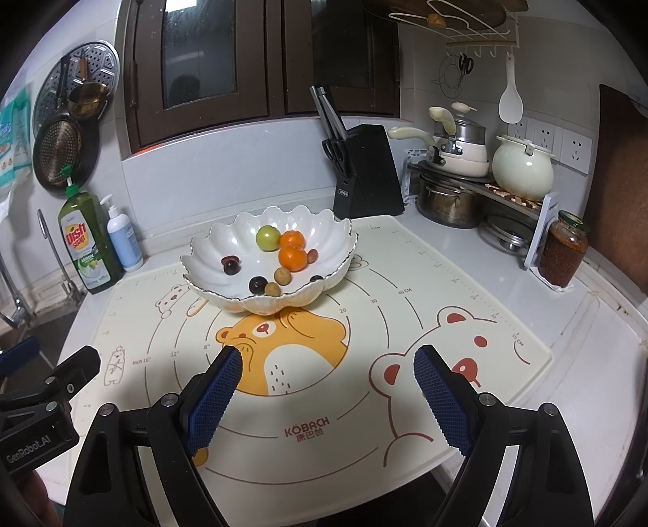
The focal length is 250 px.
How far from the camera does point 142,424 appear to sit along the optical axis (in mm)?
57

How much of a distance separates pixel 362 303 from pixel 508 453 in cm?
28.4

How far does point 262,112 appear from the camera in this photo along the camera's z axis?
50.9 cm

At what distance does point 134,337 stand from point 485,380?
500mm

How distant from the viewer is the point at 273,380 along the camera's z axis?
0.260m

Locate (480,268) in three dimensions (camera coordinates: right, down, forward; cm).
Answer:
(29.9, -2.0, 42.5)

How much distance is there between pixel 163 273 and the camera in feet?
1.459

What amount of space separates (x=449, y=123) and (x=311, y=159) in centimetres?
34.2

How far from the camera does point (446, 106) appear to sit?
553 mm

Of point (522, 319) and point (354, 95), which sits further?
point (354, 95)

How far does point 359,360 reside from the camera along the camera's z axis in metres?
0.279

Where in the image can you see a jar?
(565,251)

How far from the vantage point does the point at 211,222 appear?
54.4 centimetres

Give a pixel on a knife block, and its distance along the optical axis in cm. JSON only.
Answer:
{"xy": [363, 169], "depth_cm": 50.8}

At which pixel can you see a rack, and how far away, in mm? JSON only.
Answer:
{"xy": [462, 178], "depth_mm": 487}

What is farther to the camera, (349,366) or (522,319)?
(522,319)

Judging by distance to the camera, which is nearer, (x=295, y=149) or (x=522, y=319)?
(x=522, y=319)

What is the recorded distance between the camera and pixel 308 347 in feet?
0.981

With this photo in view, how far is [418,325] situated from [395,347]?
52 millimetres

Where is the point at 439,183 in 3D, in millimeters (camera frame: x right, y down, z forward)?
(273, -233, 536)
